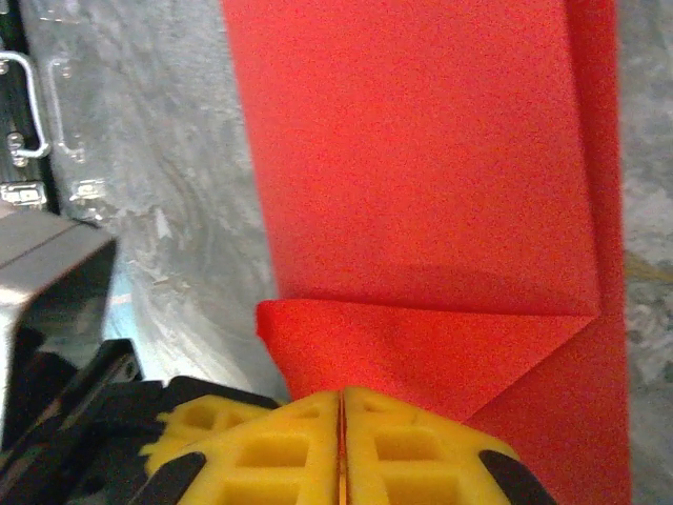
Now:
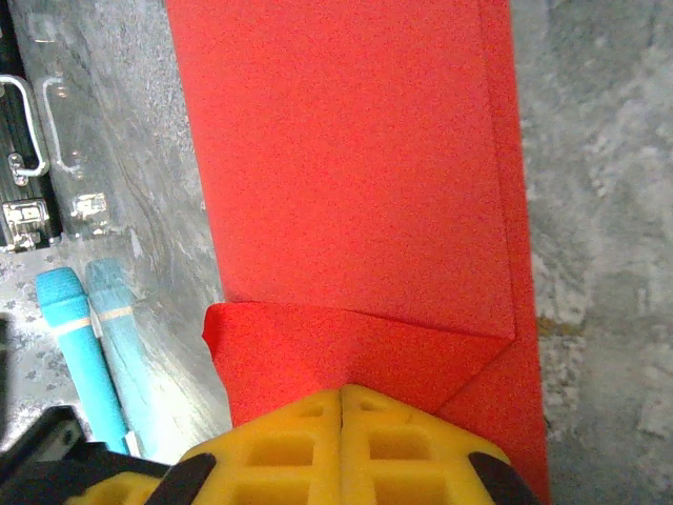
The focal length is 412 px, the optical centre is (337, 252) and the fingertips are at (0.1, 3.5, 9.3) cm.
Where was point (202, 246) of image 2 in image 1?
[253, 221]
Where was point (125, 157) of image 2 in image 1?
[159, 134]
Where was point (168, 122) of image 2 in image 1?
[224, 95]
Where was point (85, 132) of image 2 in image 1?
[107, 109]
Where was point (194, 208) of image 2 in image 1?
[246, 183]
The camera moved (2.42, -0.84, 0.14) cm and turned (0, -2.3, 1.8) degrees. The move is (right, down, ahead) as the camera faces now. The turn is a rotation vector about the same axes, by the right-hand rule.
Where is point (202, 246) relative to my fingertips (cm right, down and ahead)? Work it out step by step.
Same point in image 1: (253, 221)
Lens distortion: small
Without the rotation = (253, 221) rotated by (0, 2.3, -1.8) degrees = (269, 224)
Shift in x = 269 - 202 = 67 px
Pixels from centre = 269 - 337 = -68 px
Depth = (focal length × move right - pixels from centre × move ahead) / shift = (412 × 2.42 - (-68) × 0.14) / 67 = (997.04 - (-9.52)) / 67 = 1006.56 / 67 = 15.0 cm
Right of the camera = (x - centre x) × depth / focal length = (202 - 337) × 15.0 / 412 = -4.9 cm
Down from the camera = (y - centre y) × depth / focal length = (246 - 252) × 15.0 / 412 = -0.2 cm
Offset = (right, down, depth) - fingertips = (-4.9, -0.2, 15.0) - (0.1, 3.5, 9.3) = (-5.0, -3.7, 5.7) cm
Between the fingers? no
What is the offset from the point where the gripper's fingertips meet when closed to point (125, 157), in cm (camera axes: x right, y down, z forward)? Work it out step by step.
Same point in image 1: (159, 134)
Lens distortion: small
Without the rotation = (159, 134) rotated by (0, 2.3, -1.8) degrees = (175, 141)
Shift in x = 175 - 125 = 50 px
Pixels from centre = 175 - 337 = -162 px
Depth = (focal length × move right - pixels from centre × move ahead) / shift = (412 × 2.42 - (-162) × 0.14) / 50 = (997.04 - (-22.68)) / 50 = 1019.72 / 50 = 20.4 cm
Right of the camera = (x - centre x) × depth / focal length = (125 - 337) × 20.4 / 412 = -10.5 cm
Down from the camera = (y - centre y) × depth / focal length = (157 - 252) × 20.4 / 412 = -4.7 cm
Offset = (right, down, depth) - fingertips = (-10.5, -4.7, 20.4) - (0.1, 3.5, 9.3) = (-10.6, -8.2, 11.1) cm
Between the fingers? no
